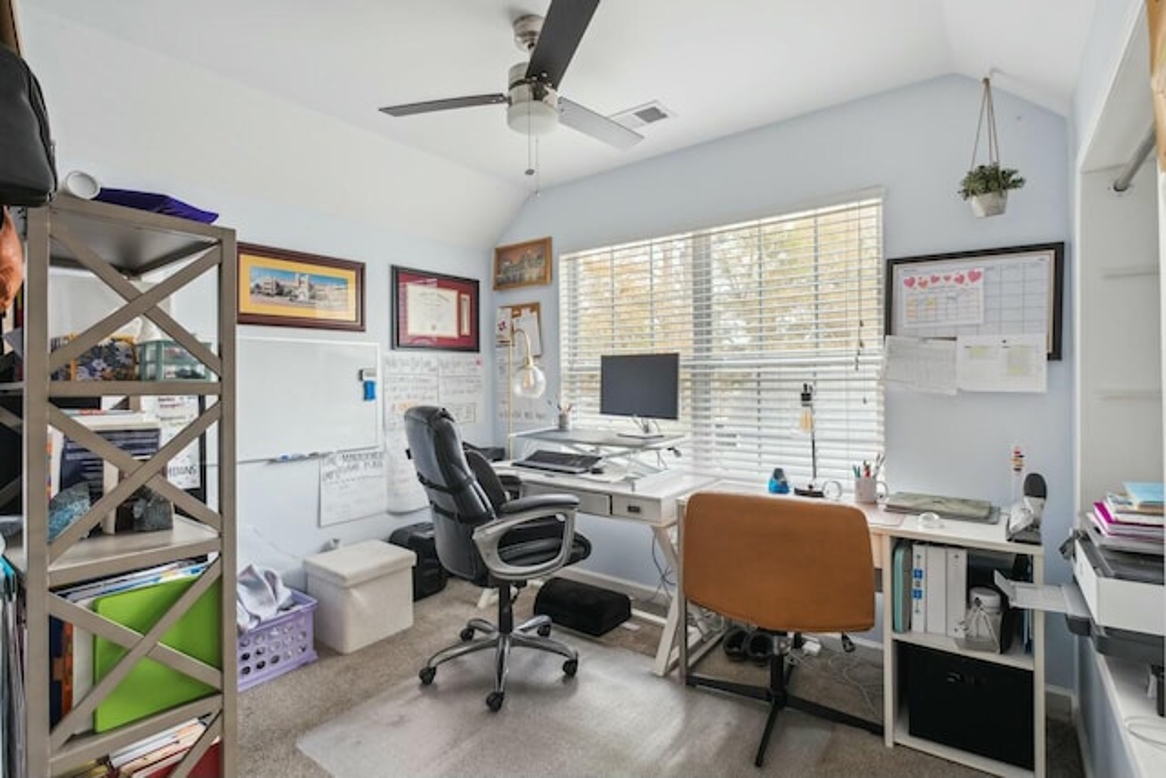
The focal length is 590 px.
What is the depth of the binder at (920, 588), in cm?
198.2
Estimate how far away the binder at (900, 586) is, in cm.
198.9
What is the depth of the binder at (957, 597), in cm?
193.4
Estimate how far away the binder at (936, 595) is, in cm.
195.8
